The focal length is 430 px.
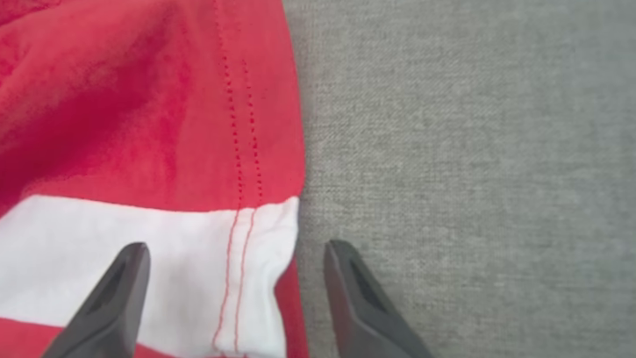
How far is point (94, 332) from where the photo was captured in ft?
0.225

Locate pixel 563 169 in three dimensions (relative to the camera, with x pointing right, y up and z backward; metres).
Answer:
(0.051, 0.002, -0.103)

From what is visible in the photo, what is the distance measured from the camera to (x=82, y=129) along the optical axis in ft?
0.391

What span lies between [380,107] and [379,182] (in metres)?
0.020

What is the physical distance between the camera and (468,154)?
10.7 cm

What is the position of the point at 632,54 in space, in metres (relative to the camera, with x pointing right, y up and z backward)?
(0.067, 0.027, -0.109)

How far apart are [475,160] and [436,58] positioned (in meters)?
0.029

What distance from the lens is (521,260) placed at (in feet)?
0.322

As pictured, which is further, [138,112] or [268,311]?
[138,112]

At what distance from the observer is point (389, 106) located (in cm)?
11.5

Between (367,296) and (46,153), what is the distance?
0.102 metres

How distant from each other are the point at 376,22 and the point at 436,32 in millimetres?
16

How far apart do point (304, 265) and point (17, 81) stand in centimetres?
9.2

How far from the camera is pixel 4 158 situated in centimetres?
11.6

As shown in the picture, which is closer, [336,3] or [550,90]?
[550,90]

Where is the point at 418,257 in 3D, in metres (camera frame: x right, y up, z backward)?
(0.022, -0.018, -0.101)

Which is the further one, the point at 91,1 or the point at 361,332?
the point at 91,1

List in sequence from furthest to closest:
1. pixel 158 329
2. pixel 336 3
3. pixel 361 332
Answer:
pixel 336 3 → pixel 158 329 → pixel 361 332

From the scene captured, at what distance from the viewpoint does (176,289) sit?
4.23 inches

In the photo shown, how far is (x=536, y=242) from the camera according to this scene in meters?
0.099

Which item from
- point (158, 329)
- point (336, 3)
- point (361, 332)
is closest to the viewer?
point (361, 332)

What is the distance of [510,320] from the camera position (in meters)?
0.095

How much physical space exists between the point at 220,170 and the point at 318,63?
0.040 metres
